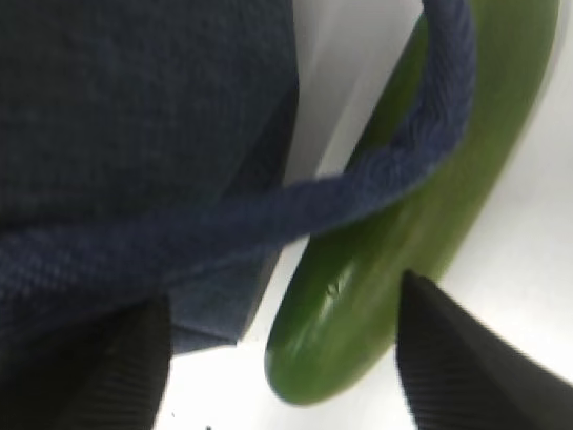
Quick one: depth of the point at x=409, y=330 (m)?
0.111m.
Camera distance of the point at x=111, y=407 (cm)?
8.5cm.
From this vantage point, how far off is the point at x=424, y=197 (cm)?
16.1cm.
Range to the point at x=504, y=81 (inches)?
6.1in.
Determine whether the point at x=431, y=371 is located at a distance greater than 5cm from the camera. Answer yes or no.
Yes.
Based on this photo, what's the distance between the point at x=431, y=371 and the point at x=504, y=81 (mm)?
96mm.
